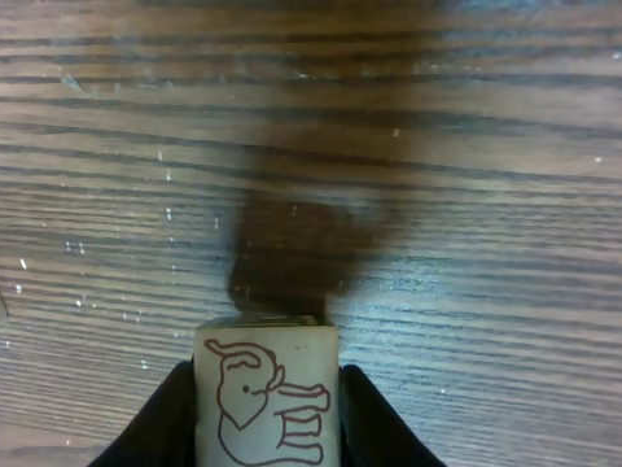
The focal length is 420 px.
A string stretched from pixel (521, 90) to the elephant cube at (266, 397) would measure 7.9 cm.
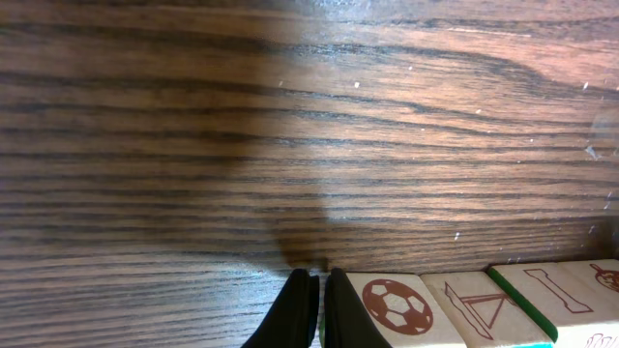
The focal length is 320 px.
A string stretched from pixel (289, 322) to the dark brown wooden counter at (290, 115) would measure 4.7 cm.
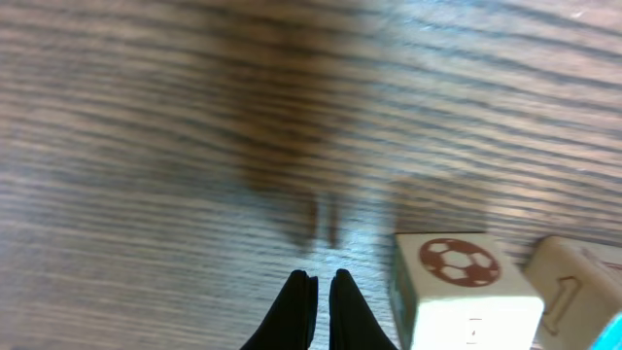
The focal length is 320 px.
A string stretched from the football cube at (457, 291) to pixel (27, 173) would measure 13.1 cm.
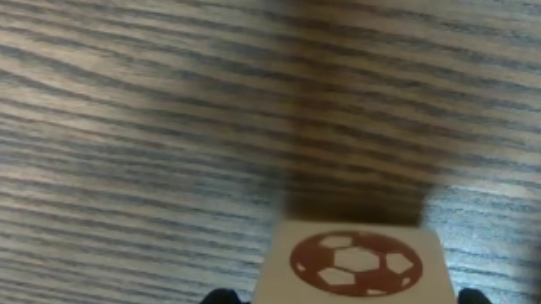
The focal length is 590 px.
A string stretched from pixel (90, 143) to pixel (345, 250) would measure 5.9 cm.
